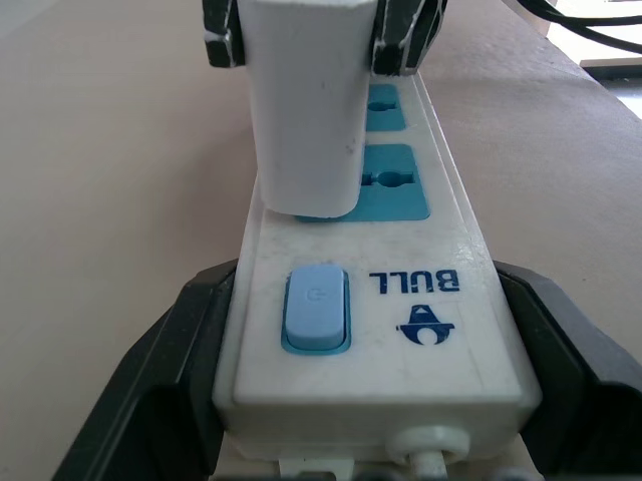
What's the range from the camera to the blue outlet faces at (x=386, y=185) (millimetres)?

110 millimetres.

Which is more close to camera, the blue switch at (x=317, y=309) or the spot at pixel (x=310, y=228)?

The blue switch at (x=317, y=309).

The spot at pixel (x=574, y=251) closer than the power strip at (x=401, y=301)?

No.

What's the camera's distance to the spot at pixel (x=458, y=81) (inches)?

8.6 inches.

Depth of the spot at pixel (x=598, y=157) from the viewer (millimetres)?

165 millimetres.

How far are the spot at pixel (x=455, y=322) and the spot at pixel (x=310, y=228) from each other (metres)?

0.039 metres.

